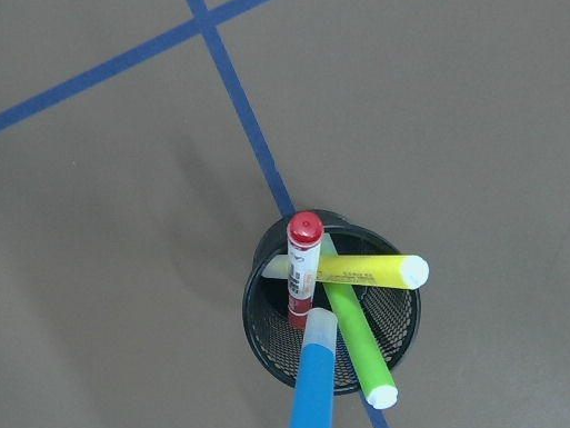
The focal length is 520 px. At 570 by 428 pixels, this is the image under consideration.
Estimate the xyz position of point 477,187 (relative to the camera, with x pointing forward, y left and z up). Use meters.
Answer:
(0.354, -0.129, 0.018)

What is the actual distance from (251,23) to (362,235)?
0.536 feet

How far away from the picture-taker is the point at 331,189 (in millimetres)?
351

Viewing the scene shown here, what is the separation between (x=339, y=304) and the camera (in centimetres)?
28.5

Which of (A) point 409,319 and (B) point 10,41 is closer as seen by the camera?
(A) point 409,319

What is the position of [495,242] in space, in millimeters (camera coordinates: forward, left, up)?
(360, -143, -20)

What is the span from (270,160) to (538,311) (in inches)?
8.46

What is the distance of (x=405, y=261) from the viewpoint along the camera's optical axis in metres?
0.241

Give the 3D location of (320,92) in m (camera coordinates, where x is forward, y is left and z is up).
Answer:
(0.342, -0.023, 0.079)

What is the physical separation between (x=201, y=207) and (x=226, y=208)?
0.66 inches

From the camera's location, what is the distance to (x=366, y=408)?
1.219 ft

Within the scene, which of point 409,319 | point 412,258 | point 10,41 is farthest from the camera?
point 10,41

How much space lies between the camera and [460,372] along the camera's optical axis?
14.60 inches

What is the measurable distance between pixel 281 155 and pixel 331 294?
104mm

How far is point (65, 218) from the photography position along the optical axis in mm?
347

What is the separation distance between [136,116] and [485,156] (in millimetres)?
233

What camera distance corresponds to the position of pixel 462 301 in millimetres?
364

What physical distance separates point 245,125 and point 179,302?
131 millimetres

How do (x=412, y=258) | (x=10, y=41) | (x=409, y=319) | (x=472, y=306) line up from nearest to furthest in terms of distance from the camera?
(x=412, y=258), (x=409, y=319), (x=10, y=41), (x=472, y=306)

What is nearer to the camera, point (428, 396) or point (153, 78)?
point (153, 78)

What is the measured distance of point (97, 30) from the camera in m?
0.332

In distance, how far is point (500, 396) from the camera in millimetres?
374

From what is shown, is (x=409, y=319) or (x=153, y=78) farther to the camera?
(x=153, y=78)
